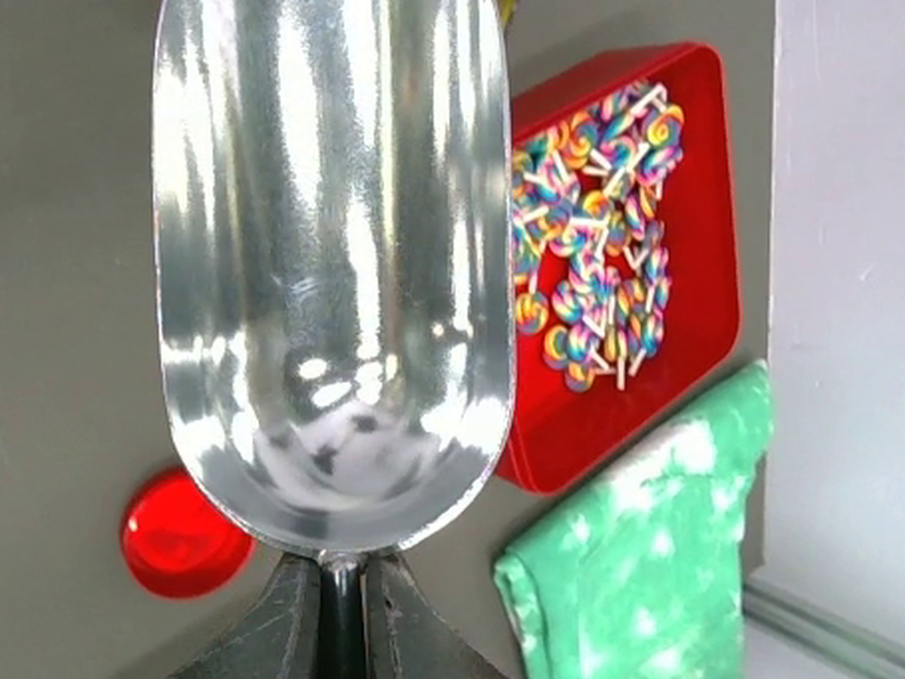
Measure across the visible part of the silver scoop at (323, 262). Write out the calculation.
True span ≈ 5.6 cm
Opposite edges: (157, 265), (507, 259)
Span in the image = √((507 - 157)² + (265 - 259)²) = 350 px
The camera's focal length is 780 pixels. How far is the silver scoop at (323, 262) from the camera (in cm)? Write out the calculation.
Depth = focal length · true span / span in the image = 780 · 5.6 / 350 = 12.5 cm
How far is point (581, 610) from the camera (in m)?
0.522
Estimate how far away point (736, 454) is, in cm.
56.0
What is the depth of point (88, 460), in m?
0.335
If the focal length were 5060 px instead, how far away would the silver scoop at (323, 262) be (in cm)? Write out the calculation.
Depth = focal length · true span / span in the image = 5060 · 5.6 / 350 = 81.0 cm
